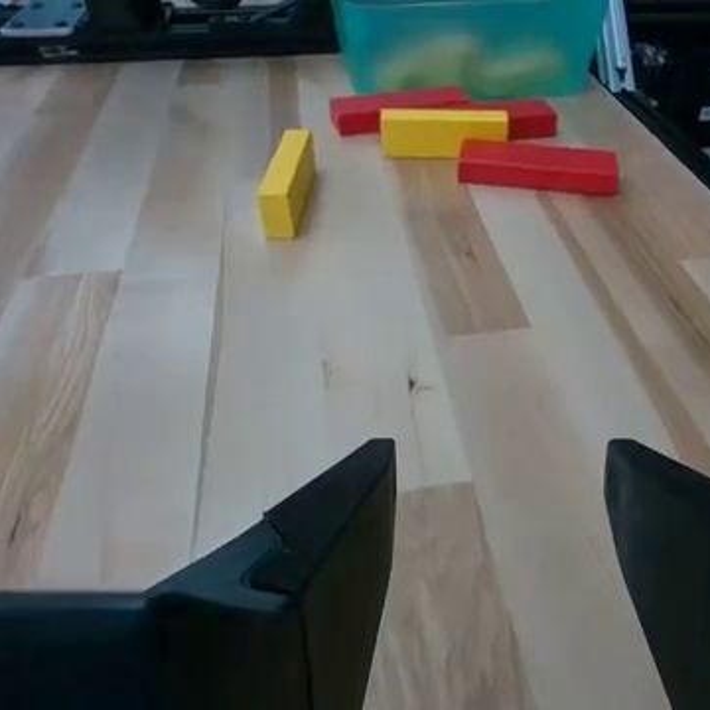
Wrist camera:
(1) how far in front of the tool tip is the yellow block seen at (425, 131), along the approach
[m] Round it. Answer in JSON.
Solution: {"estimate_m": 0.30}
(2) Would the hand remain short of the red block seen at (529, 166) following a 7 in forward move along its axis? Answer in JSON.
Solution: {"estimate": true}
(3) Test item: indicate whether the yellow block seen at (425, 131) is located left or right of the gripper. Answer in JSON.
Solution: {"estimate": "left"}
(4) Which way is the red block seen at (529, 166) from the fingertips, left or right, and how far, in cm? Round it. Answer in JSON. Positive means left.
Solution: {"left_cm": -4}
